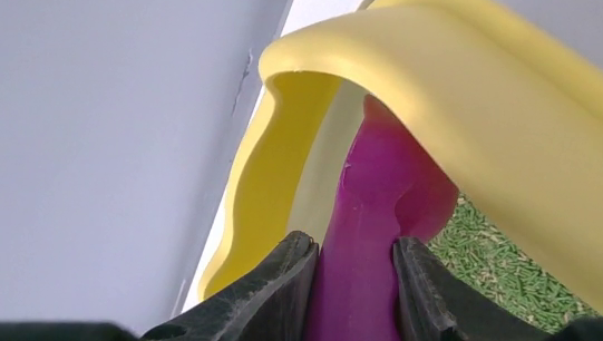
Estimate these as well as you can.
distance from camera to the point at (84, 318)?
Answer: The point at (84, 318) has a depth from the camera of 85.6 cm.
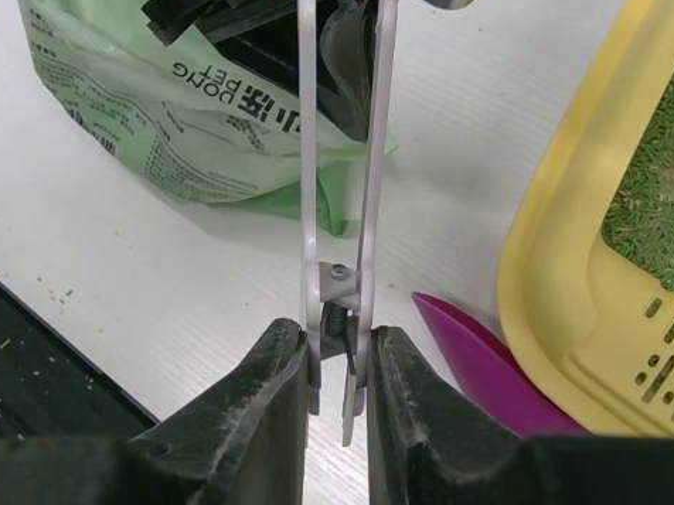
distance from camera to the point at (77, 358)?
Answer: The point at (77, 358) has a depth from the camera of 43.2 cm.
